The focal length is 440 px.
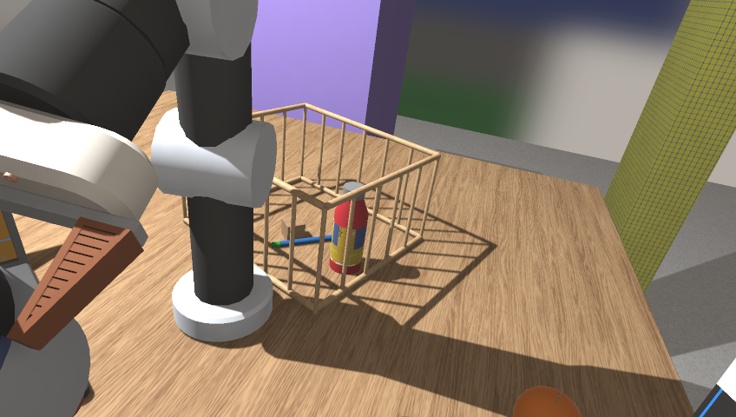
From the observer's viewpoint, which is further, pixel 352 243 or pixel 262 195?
pixel 352 243

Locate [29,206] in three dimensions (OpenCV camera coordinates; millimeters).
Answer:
(-138, -1, 178)

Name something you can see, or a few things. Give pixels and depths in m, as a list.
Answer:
- block (299, 228): 0.673 m
- bottle (342, 231): 0.593 m

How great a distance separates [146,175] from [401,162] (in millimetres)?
854

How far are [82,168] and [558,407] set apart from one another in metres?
0.417

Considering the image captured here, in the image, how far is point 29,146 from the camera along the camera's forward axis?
0.564ft

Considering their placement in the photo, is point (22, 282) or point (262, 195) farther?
point (262, 195)

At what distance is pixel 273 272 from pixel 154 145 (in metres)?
0.264

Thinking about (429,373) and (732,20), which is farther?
(732,20)

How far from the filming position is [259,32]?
4.284 ft

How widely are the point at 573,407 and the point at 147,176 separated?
410 millimetres

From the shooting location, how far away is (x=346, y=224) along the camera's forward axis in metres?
0.585

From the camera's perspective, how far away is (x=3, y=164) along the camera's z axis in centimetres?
16.9

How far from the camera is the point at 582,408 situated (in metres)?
0.474

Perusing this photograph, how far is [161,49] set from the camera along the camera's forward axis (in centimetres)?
22.9

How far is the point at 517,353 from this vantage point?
0.534 m

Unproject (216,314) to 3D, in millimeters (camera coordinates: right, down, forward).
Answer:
(-165, 116, 477)

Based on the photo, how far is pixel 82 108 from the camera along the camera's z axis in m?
0.187
